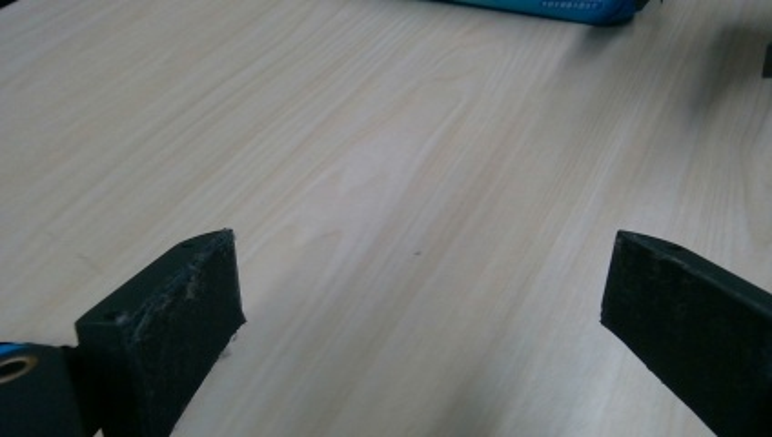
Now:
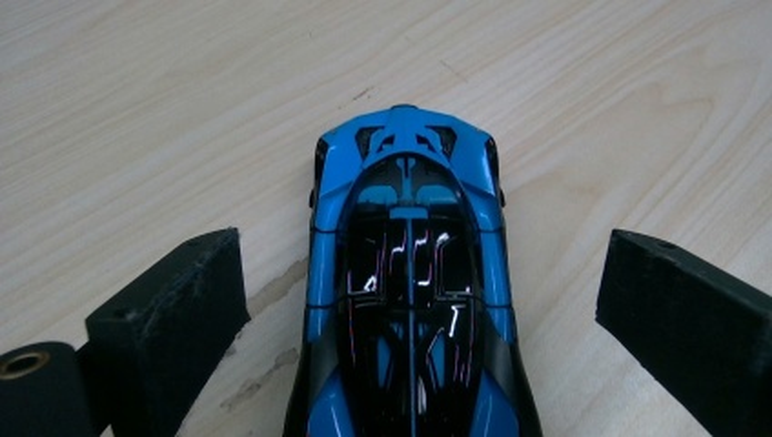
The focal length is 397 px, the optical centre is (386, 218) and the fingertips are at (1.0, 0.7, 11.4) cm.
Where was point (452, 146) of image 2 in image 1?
out of view
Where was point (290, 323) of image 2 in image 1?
out of view
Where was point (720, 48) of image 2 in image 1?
[354, 170]
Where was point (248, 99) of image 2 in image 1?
out of view
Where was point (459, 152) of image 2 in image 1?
out of view
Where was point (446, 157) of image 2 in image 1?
out of view
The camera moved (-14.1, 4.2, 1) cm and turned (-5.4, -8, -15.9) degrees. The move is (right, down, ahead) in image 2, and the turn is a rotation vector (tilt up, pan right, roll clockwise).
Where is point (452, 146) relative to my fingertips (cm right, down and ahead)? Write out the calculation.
Match in image 1: out of view, so can't triangulate
Depth ≈ 11.6 cm
Right of the camera = (x - centre x) · depth / focal length = (452 - 386) · 11.6 / 397 = 1.9 cm
Down from the camera = (y - centre y) · depth / focal length = (146 - 218) · 11.6 / 397 = -2.1 cm
From the fingertips = (right, down, depth) - fingertips = (1.9, -2.1, 11.6) - (1.0, 0.7, 11.4) = (0.9, -2.8, 0.2) cm
If I closed now, would that point be between the fingertips? no
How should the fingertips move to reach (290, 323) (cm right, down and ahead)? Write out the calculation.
Match in image 1: out of view, so can't triangulate
Depth ≈ 14.2 cm
Right of the camera = (x - centre x) · depth / focal length = (290 - 386) · 14.2 / 397 = -3.4 cm
Down from the camera = (y - centre y) · depth / focal length = (323 - 218) · 14.2 / 397 = 3.8 cm
From the fingertips = (right, down, depth) - fingertips = (-3.4, 3.8, 14.2) - (1.0, 0.7, 11.4) = (-4.4, 3.1, 2.8) cm
If I closed now, would that point be between the fingertips? no
